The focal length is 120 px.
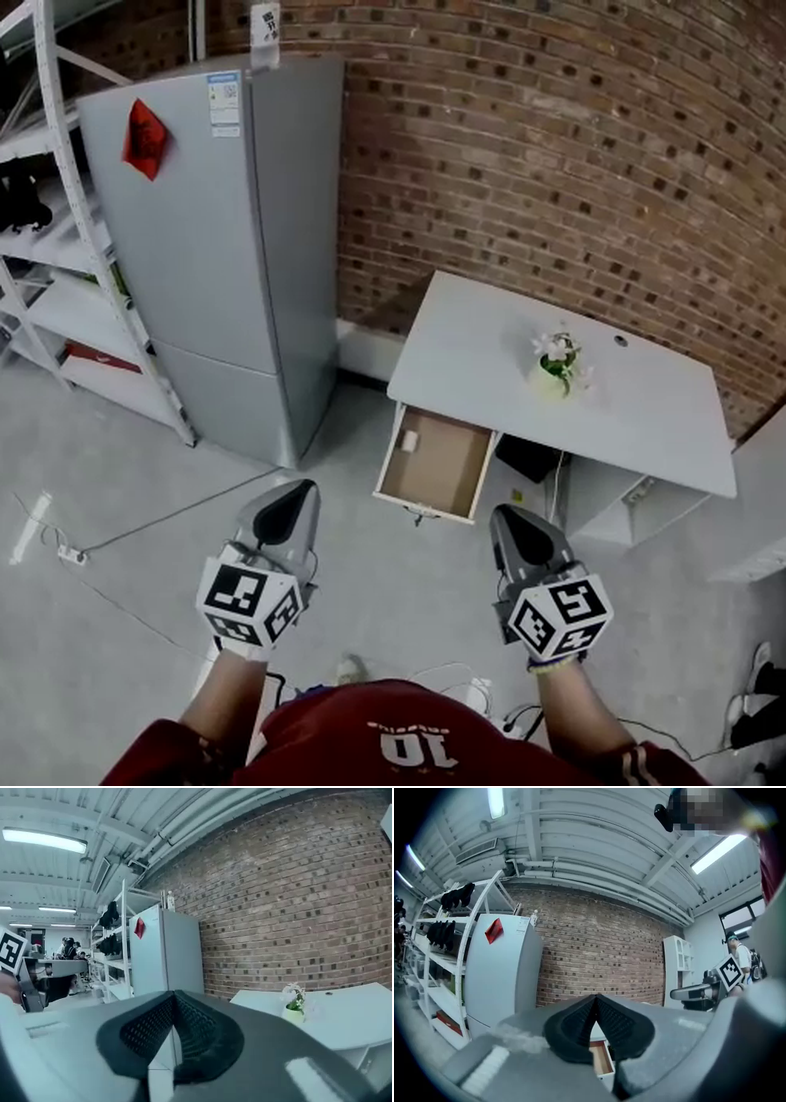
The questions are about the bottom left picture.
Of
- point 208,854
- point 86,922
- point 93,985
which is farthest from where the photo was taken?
point 86,922

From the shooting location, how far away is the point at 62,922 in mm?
3232

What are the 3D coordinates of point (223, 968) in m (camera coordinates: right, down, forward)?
(0.266, 0.226, 1.186)

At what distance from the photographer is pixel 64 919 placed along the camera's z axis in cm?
327.5

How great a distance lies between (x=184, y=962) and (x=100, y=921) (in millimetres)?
1567

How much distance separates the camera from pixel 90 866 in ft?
4.917

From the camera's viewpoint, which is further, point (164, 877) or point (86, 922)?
point (86, 922)

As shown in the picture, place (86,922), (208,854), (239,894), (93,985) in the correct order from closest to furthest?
(239,894) < (208,854) < (93,985) < (86,922)

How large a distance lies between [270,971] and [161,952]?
2.856 ft

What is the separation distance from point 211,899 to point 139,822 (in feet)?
4.827

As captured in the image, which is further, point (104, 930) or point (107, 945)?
point (104, 930)

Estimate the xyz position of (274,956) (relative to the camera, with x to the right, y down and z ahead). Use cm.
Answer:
(62.8, 9.7, 91.5)

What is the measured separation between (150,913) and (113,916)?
72.6 centimetres

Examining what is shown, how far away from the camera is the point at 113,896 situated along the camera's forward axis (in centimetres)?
236.3

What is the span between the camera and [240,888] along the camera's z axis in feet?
3.349

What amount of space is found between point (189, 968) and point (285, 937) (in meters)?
0.821

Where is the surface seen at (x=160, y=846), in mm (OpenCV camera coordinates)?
(-444, -1370, 1310)

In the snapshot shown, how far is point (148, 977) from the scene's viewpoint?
0.903 metres

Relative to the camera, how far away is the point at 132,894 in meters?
1.180

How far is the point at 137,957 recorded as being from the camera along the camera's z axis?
100.6 centimetres

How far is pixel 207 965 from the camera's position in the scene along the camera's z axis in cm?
129.3

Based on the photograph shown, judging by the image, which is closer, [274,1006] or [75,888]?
[274,1006]

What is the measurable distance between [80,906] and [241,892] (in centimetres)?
515.4
